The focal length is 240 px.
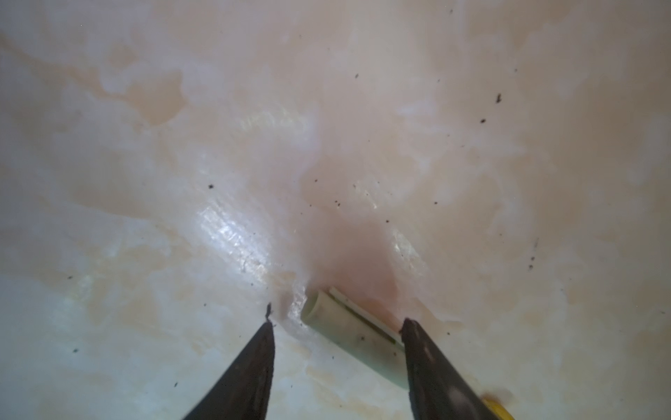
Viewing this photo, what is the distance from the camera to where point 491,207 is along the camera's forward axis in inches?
3.80

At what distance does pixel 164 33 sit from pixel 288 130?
4.9 centimetres

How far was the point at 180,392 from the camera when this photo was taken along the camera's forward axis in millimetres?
111

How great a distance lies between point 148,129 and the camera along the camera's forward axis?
85 millimetres

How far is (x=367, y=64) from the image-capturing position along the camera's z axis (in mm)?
83

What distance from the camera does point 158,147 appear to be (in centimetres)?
8.6

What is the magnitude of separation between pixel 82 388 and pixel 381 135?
6.76 inches

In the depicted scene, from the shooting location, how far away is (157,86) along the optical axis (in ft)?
0.267

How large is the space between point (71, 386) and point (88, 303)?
44 millimetres

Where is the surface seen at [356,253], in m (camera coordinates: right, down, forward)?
(0.007, 0.021, 0.099)

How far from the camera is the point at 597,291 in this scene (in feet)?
0.356

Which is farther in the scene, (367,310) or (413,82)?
(367,310)

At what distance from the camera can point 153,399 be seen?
0.112 metres

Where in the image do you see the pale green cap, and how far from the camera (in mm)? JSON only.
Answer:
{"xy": [345, 327], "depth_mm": 98}

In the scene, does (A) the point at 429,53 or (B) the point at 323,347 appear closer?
(A) the point at 429,53

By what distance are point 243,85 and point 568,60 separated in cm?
11.8

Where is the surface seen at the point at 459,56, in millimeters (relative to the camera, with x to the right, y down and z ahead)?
(43, -48, 83)
